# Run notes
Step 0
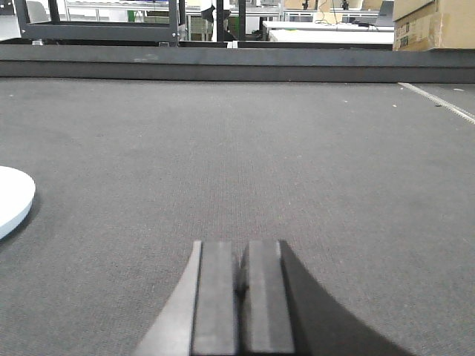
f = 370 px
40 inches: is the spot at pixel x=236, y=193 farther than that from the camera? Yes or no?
No.
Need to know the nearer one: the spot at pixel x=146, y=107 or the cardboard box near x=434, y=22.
The spot at pixel x=146, y=107.
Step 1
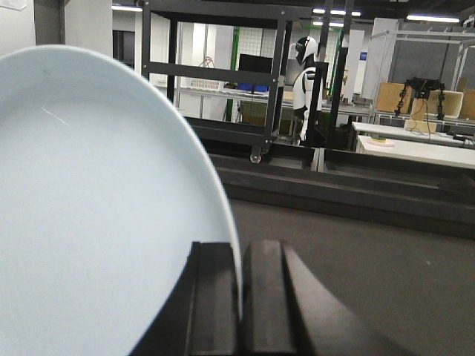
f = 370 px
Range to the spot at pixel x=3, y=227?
7.8 inches.
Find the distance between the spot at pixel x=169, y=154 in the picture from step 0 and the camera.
20.9 inches.
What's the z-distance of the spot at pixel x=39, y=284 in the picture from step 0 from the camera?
11.6 inches.
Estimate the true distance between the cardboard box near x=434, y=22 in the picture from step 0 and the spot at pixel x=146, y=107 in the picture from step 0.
27.3 inches.
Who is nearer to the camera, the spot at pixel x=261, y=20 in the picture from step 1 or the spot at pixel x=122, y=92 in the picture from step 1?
The spot at pixel x=122, y=92 in the picture from step 1.
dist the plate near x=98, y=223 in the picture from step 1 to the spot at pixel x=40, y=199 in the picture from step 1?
1.3 inches.
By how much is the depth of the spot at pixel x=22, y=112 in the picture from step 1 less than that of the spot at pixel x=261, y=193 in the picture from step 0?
10.3 inches.
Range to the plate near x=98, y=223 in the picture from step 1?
6.3 inches.
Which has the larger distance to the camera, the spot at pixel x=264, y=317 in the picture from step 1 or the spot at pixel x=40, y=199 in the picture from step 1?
The spot at pixel x=40, y=199 in the picture from step 1.
